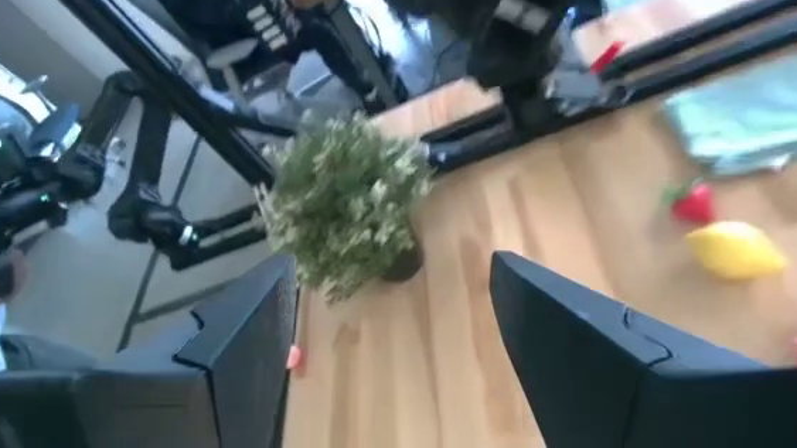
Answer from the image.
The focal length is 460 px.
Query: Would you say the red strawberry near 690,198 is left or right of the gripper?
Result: right
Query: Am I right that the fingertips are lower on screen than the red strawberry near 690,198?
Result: Yes
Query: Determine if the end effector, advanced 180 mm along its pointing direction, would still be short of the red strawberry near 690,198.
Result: Yes
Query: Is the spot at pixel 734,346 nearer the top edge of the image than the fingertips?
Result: No
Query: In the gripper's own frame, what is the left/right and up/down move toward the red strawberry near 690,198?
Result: Right 287 mm and down 95 mm
